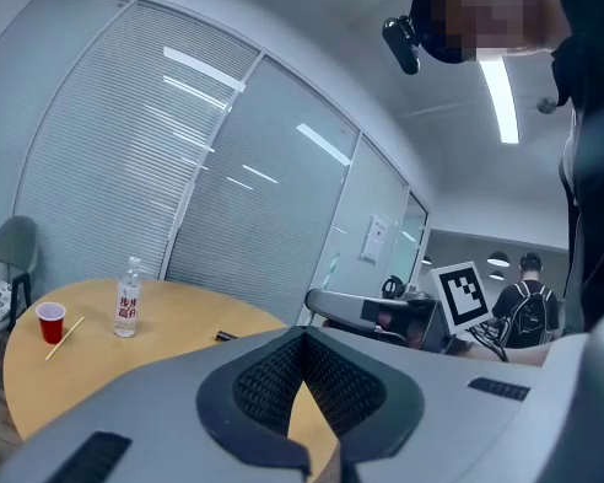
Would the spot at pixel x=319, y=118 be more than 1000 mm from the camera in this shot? Yes
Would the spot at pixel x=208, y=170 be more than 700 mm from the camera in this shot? Yes
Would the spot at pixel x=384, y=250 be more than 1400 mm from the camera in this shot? Yes
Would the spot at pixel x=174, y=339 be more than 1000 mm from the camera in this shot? No
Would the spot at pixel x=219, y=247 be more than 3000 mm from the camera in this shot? No
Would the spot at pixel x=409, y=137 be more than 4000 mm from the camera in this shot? No
